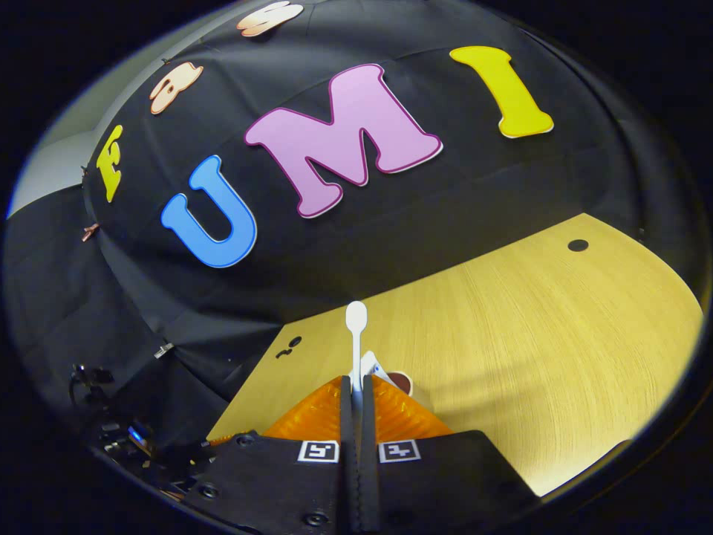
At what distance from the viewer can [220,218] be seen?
563mm

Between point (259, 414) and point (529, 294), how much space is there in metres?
0.67

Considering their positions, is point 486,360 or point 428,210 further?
point 428,210

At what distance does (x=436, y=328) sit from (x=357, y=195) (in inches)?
13.94

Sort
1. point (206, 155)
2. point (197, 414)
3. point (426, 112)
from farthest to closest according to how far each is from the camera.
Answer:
point (197, 414) → point (206, 155) → point (426, 112)

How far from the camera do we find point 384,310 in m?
0.60

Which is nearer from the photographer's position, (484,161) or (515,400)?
(515,400)

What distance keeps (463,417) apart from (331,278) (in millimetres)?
514

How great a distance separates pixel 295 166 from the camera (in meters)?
0.47

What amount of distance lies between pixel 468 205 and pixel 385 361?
1.357ft

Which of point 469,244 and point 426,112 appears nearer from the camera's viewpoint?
point 426,112

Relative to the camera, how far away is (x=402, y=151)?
1.389 feet

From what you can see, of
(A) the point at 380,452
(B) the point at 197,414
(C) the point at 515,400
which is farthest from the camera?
(B) the point at 197,414

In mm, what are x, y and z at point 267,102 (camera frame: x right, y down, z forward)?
(-192, -412, 376)

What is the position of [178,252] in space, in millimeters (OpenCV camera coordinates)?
(-594, -63, 636)

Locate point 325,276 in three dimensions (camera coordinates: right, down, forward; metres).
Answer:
(-0.086, 0.029, 0.659)

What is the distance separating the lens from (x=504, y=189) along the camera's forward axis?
429 mm

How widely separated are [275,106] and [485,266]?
2.073 feet

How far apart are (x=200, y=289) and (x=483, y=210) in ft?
3.00

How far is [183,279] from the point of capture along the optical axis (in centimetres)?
70.8

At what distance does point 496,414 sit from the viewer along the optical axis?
208 millimetres

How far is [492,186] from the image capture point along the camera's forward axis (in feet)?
1.41

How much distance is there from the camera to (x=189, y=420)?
0.60 metres
